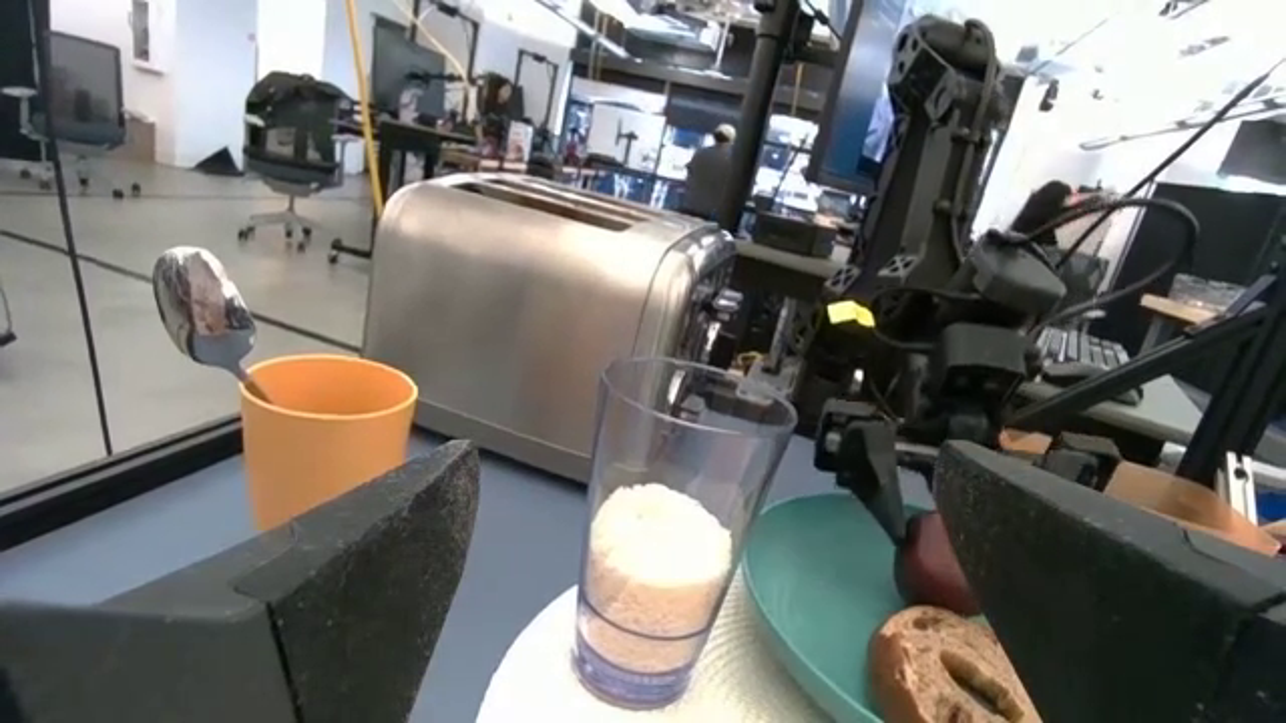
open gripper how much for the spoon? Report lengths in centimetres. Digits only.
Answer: 3.5
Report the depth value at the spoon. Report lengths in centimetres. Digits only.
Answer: 27.7
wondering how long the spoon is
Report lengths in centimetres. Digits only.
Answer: 6.7
